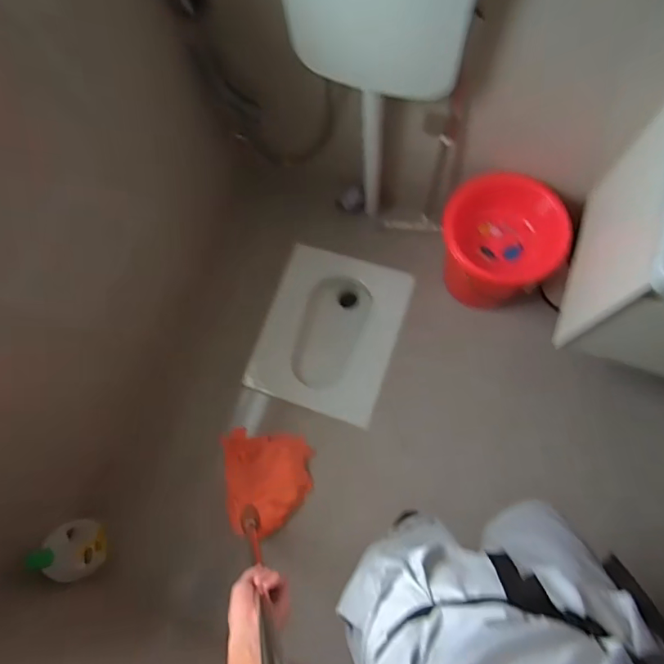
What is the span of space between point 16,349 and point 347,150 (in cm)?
114.1

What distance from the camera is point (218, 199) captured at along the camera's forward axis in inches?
62.40

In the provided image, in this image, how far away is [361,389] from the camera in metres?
1.580

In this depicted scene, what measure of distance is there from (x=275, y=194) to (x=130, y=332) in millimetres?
684

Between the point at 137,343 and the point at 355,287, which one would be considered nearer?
the point at 137,343

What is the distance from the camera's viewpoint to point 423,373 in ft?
5.177

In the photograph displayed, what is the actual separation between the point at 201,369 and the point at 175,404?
0.518ft

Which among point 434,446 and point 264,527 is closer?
point 264,527

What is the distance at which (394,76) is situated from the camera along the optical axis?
108.8 cm

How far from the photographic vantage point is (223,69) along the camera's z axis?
130.6cm

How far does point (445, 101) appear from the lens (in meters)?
1.163

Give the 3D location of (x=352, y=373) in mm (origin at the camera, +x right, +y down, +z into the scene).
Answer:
(68, 139, 1580)

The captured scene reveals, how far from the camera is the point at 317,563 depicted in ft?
4.705

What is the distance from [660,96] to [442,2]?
667mm

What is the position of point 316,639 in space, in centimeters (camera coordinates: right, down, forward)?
(-4.3, 87.3, 133.3)

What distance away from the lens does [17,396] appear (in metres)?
1.283

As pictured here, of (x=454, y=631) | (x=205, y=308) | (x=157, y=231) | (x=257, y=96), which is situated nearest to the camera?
(x=454, y=631)

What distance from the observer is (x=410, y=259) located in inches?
69.48

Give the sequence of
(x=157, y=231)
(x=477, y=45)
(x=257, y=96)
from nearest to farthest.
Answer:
(x=477, y=45), (x=257, y=96), (x=157, y=231)

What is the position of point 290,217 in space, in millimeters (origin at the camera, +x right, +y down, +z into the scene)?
(-150, -416, 1707)

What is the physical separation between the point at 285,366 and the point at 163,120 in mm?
834

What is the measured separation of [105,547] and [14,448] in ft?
1.420

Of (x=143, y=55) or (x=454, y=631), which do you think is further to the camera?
(x=143, y=55)
